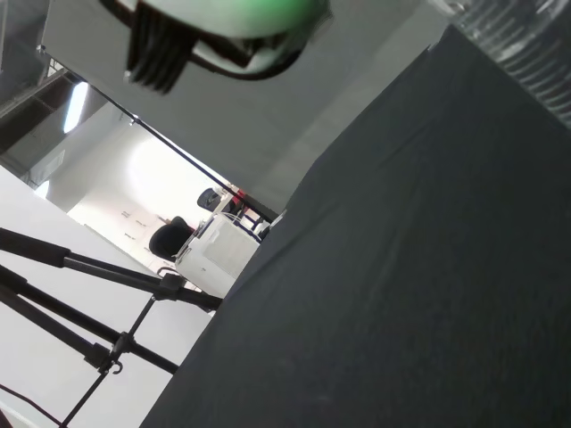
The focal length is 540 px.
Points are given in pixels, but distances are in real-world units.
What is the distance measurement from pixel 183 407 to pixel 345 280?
26.1 cm

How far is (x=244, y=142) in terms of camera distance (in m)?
2.38

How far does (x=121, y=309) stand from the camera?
2.36m

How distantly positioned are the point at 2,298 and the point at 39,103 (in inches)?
316.00

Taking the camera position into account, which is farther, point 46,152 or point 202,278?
point 46,152

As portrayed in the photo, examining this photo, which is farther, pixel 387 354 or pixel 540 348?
pixel 387 354

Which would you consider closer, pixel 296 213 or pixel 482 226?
pixel 482 226

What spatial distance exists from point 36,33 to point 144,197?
2604 millimetres

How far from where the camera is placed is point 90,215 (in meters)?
8.05

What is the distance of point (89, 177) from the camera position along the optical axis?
26.520ft

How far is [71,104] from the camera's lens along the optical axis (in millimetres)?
8180

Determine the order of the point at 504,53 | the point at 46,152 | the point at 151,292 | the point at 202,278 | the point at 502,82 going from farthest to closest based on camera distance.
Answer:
the point at 46,152, the point at 202,278, the point at 151,292, the point at 502,82, the point at 504,53

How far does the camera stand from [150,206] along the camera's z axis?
8.19 metres

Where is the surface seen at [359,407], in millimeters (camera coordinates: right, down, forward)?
(29, 79, 225)

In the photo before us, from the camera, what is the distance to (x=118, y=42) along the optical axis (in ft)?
7.26

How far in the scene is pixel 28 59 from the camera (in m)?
7.14

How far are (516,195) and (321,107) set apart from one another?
6.035ft

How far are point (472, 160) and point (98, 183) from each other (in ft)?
27.34

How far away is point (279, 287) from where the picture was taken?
51.7 centimetres

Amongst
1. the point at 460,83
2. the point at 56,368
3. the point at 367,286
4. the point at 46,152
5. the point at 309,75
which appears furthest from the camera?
the point at 46,152

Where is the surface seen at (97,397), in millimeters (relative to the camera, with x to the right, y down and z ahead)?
(-723, 695, 2090)

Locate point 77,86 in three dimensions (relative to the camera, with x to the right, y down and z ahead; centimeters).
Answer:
(-317.4, -193.3, 828.0)

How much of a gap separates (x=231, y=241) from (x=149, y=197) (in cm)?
561.2
